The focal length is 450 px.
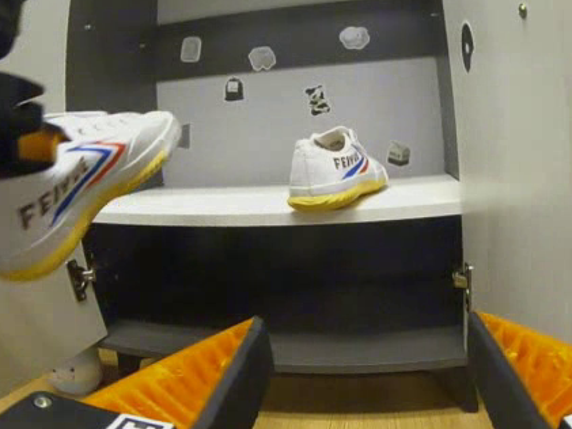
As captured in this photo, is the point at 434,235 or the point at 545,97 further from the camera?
the point at 434,235

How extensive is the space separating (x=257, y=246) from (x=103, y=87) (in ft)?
1.323

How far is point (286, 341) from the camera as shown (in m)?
0.543

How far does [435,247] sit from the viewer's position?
71.9cm

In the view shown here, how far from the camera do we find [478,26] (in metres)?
0.260

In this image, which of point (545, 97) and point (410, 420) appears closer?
point (545, 97)

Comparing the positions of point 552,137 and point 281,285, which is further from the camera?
point 281,285

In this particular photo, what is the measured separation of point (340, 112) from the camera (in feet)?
2.354

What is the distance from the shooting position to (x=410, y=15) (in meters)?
0.646

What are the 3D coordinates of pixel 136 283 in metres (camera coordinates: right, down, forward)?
(-0.246, 0.137, 0.682)

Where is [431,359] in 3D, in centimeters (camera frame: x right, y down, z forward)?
(15.3, 19.4, 45.1)

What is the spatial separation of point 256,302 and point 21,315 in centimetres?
36.2

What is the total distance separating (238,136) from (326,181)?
15.07 inches

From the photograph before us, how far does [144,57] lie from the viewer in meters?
0.719

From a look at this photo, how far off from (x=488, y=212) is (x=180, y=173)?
2.044ft

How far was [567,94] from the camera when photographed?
0.145 m

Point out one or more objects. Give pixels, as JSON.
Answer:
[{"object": "cabinet shelf", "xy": [249, 205]}]

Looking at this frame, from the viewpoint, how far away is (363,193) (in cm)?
50.0
